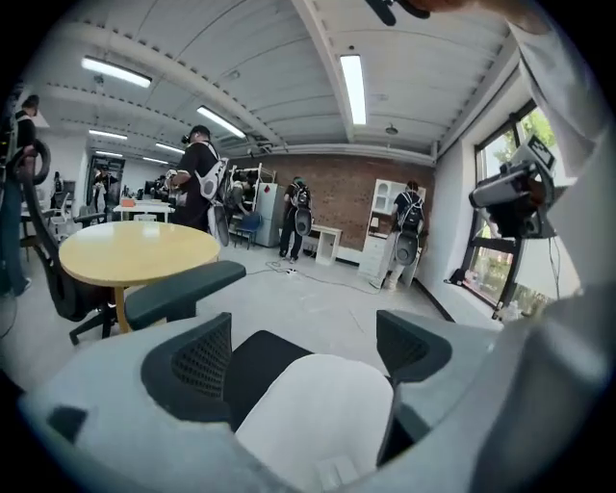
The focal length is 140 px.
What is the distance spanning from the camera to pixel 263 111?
7.433 feet

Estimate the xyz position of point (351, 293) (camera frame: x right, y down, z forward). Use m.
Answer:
(0.594, 0.674, 1.856)

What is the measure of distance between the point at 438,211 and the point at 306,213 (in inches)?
100.58

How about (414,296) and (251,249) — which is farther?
(251,249)

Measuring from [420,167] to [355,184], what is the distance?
5.077 feet

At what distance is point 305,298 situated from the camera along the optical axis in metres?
1.560

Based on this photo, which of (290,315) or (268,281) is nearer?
(290,315)

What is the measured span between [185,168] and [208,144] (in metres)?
0.313

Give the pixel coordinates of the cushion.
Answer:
[322,409]

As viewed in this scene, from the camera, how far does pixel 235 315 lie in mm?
1075

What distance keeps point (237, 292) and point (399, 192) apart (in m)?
3.171

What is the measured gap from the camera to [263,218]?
10.862ft

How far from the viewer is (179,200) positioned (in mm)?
1008

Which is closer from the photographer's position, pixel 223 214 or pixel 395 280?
pixel 223 214

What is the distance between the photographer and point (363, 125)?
7.464 ft

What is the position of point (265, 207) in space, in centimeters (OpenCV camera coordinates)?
(-99.1, -83.6, 326.0)

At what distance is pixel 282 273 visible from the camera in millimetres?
2110

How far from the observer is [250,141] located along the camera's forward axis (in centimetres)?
326.7
